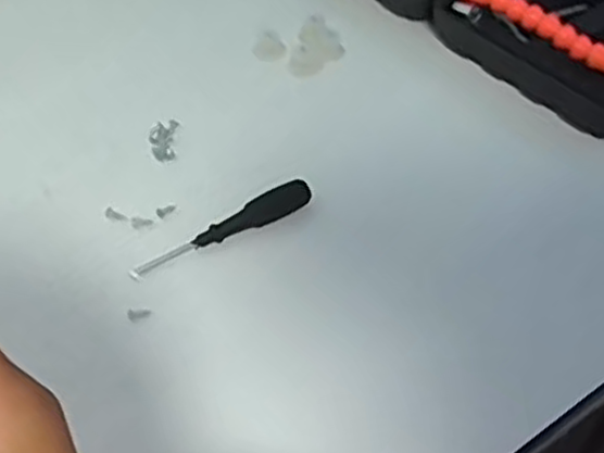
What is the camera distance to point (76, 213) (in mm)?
496

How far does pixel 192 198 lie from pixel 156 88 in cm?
11.7

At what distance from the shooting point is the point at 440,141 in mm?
636

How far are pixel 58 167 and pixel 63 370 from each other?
0.16 metres

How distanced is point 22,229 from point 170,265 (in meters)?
0.10

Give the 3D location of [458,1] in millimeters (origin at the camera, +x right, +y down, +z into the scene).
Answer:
(113, -162, 589)

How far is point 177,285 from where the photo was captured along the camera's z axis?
454 mm

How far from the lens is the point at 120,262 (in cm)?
46.7

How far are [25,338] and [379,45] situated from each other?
0.35 metres

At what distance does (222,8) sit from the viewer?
2.089ft

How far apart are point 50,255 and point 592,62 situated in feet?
1.23

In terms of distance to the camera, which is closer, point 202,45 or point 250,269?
point 250,269

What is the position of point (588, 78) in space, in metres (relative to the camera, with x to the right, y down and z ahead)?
(0.190, -0.098, 0.544)

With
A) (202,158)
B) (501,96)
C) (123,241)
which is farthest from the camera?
(501,96)

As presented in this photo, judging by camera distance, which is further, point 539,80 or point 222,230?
point 539,80

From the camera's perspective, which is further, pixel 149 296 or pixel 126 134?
pixel 126 134

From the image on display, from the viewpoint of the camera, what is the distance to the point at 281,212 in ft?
1.60

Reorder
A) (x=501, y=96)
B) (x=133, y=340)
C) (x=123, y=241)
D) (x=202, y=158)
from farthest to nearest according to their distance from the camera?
1. (x=501, y=96)
2. (x=202, y=158)
3. (x=123, y=241)
4. (x=133, y=340)

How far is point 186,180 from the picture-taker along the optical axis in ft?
1.70

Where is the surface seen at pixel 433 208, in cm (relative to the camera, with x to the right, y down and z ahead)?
(10.9, -1.5, 66.5)

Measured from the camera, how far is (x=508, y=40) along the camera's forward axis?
1.865 ft

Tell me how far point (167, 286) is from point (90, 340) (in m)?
0.05

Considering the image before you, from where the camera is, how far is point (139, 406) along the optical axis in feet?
1.33
